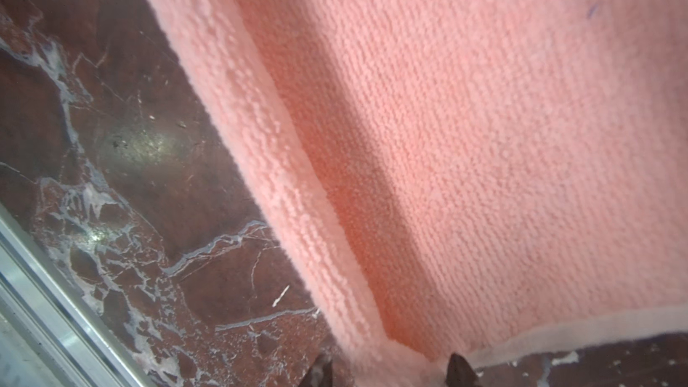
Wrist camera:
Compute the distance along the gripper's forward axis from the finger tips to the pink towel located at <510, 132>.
Moving straight along its axis, the tool tip reaches the level of the pink towel located at <510, 132> after 2.6 cm.
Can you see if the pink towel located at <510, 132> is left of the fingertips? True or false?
false
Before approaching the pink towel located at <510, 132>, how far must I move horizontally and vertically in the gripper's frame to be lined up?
To line the gripper up with the pink towel located at <510, 132> in its own frame, it should move 4.0 cm to the right and 6.7 cm up.
